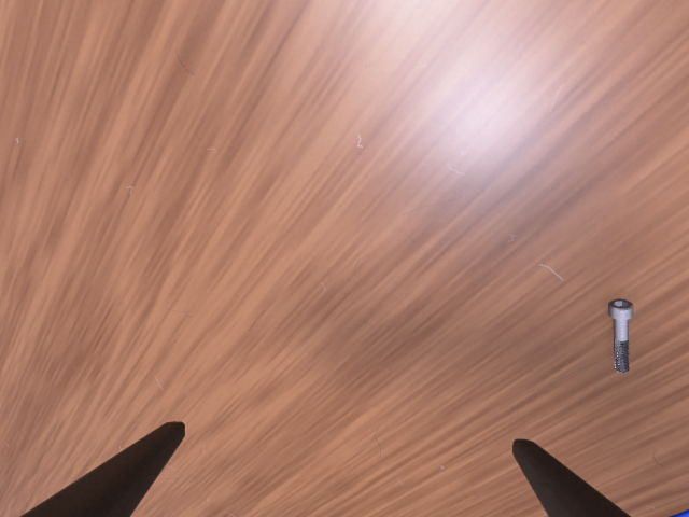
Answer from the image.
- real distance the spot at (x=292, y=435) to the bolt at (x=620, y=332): 20 cm.
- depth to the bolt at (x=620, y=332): 18 cm.
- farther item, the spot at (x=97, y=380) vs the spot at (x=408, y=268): The spot at (x=97, y=380).
